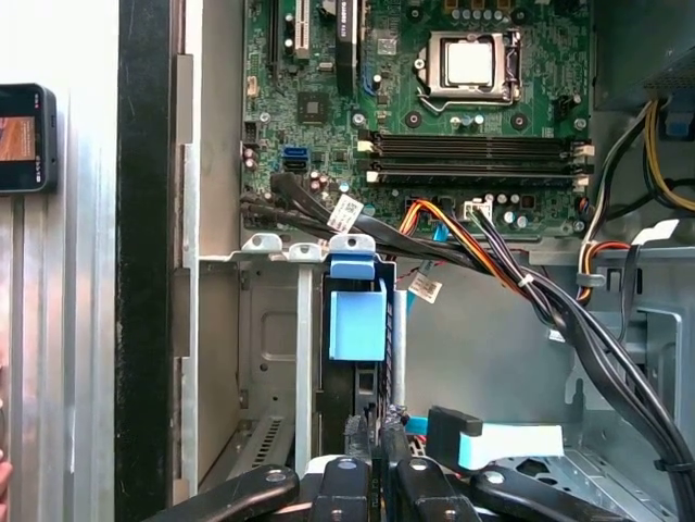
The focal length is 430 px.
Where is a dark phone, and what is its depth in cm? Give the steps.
Position in the image: (27, 103)
Opposite edges: (29, 84), (29, 193)
Size in pixels = 193 − 84 = 109 px
Actual size ≈ 7.8 cm
Depth = focal length × actual size ÷ size in pixels = 430 × 7.8 ÷ 109 = 30.8 cm
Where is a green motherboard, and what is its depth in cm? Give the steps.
Position in the image: (298, 106)
Opposite edges: (244, 116), (588, 120)
Size in pixels = √((588 − 244)² + (120 − 116)²) = 344 px
Actual size ≈ 24.3 cm
Depth = focal length × actual size ÷ size in pixels = 430 × 24.3 ÷ 344 = 30.4 cm
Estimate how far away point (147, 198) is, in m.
0.145
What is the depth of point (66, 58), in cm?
31.8
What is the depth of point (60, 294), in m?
0.321
